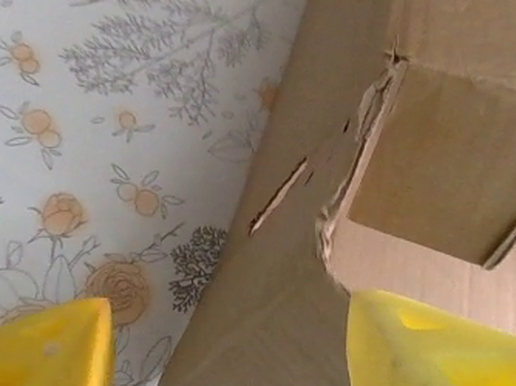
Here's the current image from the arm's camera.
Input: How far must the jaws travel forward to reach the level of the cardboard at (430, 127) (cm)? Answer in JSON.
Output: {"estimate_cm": 6.2}
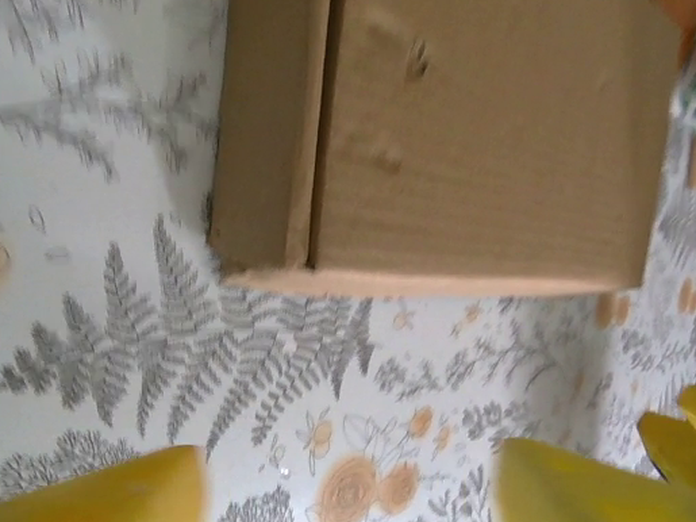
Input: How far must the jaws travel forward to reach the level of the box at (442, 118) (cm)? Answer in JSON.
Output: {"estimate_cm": 11.7}
